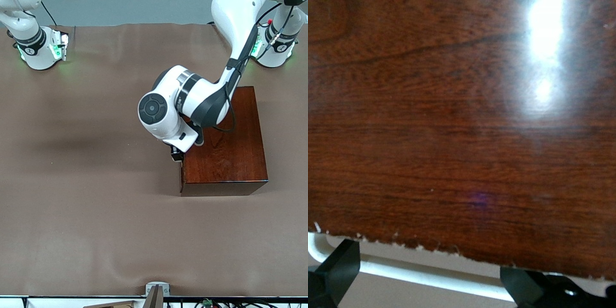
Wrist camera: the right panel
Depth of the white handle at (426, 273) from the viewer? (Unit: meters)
0.156m.

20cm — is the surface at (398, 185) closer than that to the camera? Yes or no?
Yes.

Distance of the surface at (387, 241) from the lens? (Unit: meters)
0.101m.

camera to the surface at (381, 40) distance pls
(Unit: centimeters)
11.2cm.

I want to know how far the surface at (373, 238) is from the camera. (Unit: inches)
4.0in.

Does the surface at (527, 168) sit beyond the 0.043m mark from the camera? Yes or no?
Yes.

